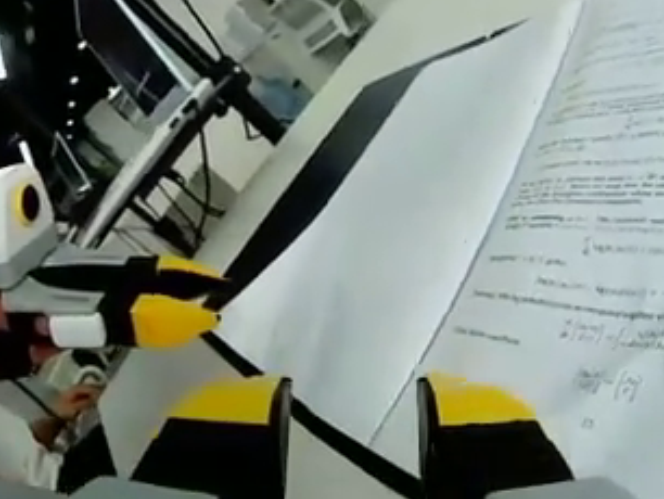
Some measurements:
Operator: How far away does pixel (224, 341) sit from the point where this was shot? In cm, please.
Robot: 33.6 cm.
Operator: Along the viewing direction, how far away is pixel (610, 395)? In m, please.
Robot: 0.107 m.
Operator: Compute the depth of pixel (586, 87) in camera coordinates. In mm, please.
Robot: 193 mm.
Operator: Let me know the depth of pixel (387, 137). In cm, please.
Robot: 35.6 cm.
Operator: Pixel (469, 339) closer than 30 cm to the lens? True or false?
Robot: True.
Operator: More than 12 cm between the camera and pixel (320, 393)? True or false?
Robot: True.
